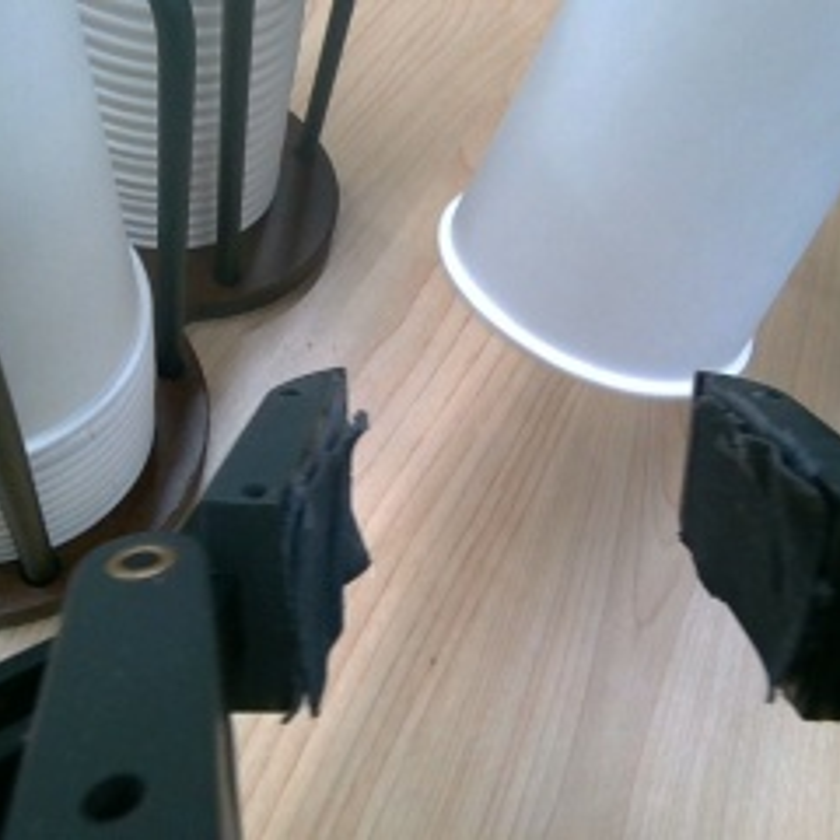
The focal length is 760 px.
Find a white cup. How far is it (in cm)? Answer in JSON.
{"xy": [628, 229], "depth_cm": 13.4}
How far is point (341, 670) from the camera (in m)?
0.20
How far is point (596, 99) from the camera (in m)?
0.13
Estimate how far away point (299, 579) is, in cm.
7.8
